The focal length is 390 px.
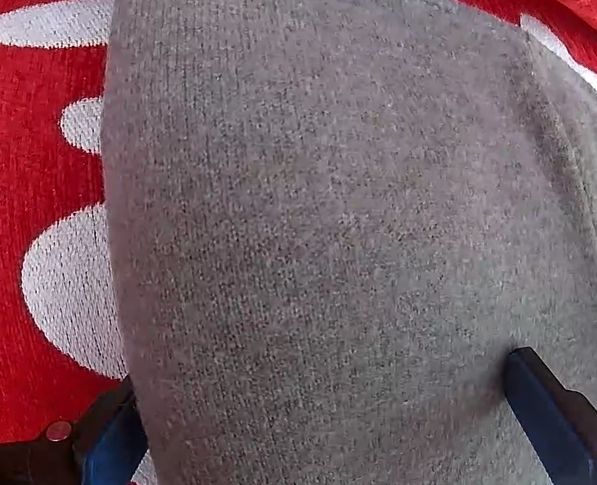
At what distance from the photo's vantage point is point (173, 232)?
8.5 cm

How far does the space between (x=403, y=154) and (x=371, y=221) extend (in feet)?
0.08

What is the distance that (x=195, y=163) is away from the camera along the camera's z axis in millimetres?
87

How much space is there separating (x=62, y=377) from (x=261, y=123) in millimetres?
108

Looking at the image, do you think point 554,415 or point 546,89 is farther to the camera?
point 546,89

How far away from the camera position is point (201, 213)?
0.09 metres

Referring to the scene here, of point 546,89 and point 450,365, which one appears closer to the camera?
point 450,365

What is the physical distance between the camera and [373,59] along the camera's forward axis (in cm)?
11.4

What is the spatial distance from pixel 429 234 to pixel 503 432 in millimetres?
76

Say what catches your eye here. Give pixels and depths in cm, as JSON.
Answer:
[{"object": "folded grey knitted garment", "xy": [338, 218], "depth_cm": 9.8}]

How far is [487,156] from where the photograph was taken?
0.408 ft

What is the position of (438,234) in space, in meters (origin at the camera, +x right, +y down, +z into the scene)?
(0.041, -0.002, 0.110)

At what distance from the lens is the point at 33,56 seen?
10.9 cm

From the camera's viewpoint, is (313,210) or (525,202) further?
(525,202)

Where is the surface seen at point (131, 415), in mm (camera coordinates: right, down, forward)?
(-45, 45, 88)

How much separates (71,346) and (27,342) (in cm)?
1.8

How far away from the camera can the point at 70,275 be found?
0.12 m

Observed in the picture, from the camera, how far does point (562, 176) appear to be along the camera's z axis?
137mm
